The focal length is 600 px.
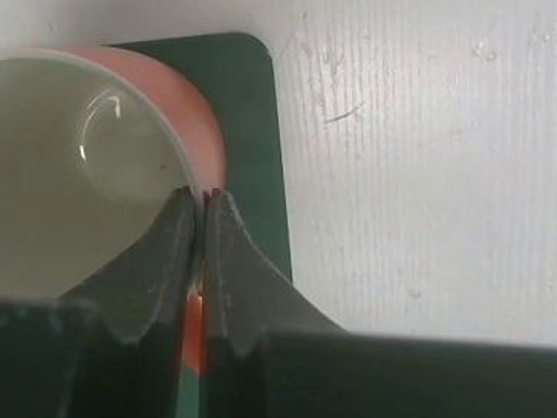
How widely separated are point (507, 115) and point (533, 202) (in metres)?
0.040

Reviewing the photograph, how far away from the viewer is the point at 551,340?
286 mm

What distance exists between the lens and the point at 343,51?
9.64 inches

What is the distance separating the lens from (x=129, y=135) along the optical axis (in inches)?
8.16

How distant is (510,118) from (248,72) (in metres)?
0.110

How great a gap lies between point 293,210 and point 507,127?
0.313 ft

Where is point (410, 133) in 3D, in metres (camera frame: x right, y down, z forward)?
(0.055, -0.032, 0.256)

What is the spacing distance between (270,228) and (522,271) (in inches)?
4.39

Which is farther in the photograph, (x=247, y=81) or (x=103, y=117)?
(x=247, y=81)

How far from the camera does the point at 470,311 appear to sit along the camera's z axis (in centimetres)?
27.9

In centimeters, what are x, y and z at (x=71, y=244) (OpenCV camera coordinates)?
(-6.8, 1.2, 19.3)

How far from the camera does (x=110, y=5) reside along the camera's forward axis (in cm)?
23.4

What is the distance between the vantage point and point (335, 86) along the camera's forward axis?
9.78 inches

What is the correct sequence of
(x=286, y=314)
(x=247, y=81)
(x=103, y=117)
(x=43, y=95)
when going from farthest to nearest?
1. (x=247, y=81)
2. (x=103, y=117)
3. (x=43, y=95)
4. (x=286, y=314)

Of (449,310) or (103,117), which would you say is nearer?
(103,117)

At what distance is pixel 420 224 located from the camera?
0.267 meters

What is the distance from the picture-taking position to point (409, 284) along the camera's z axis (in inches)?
10.80

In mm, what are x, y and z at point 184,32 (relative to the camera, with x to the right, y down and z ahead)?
(-39, -73, 239)

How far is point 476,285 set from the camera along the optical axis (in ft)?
0.906

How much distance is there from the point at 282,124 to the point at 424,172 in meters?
0.064

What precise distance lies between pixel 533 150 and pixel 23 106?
0.668ft

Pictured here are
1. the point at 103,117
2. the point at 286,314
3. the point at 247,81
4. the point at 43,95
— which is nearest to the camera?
the point at 286,314
